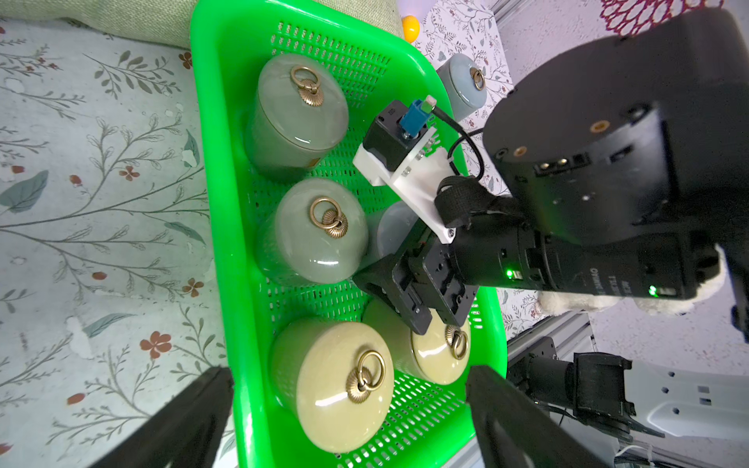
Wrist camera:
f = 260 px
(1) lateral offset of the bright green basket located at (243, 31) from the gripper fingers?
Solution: 8.9 centimeters to the left
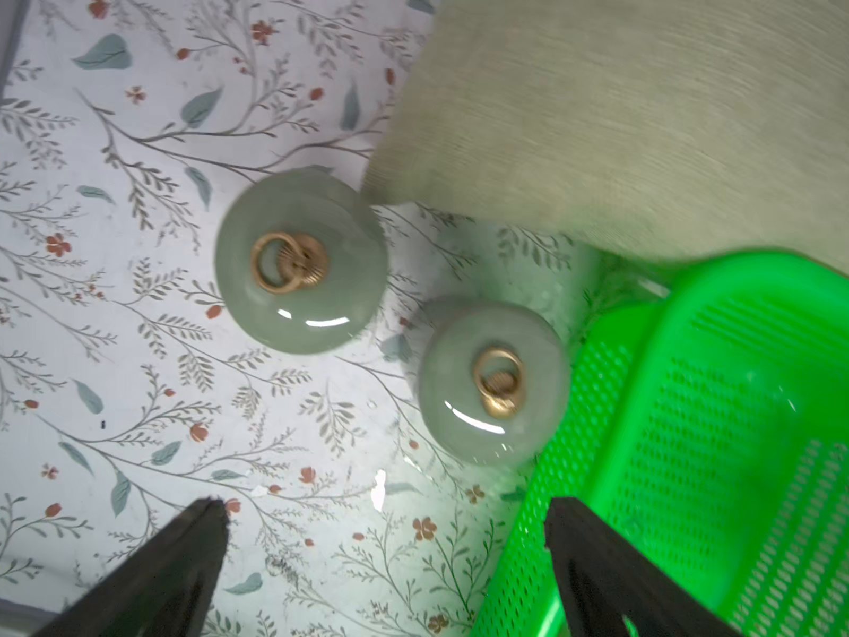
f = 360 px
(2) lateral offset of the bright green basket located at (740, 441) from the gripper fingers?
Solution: 28.0 centimeters to the right
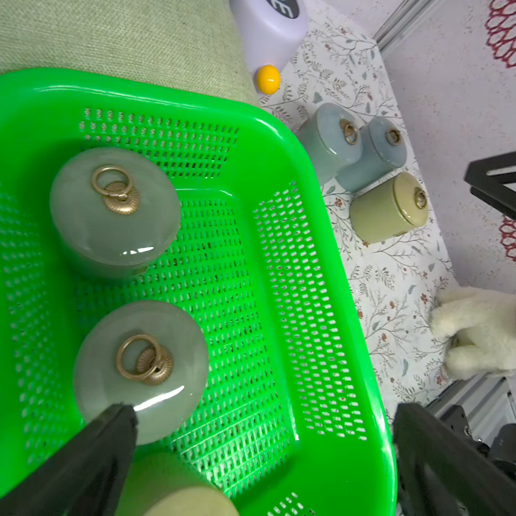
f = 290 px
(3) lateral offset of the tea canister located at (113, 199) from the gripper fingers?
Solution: 9.9 centimeters to the left
